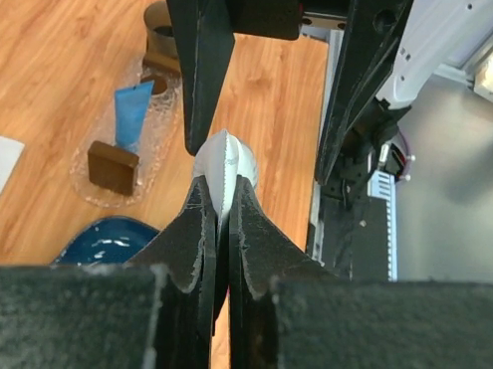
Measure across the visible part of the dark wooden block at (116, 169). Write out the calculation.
Actual size ≈ 6.3 cm
Edges: (88, 160), (137, 176)
Size in pixels = √((137 − 88)² + (176 − 160)²) = 52 px
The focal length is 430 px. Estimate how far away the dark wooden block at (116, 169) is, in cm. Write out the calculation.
Distance from the camera = focal length × actual size / size in pixels = 430 × 6.3 / 52 = 52.1 cm
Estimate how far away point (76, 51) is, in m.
0.696
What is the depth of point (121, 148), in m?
0.512
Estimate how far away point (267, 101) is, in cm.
72.2
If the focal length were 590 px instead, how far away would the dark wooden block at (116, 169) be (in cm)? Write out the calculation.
Distance from the camera = focal length × actual size / size in pixels = 590 × 6.3 / 52 = 71.5 cm
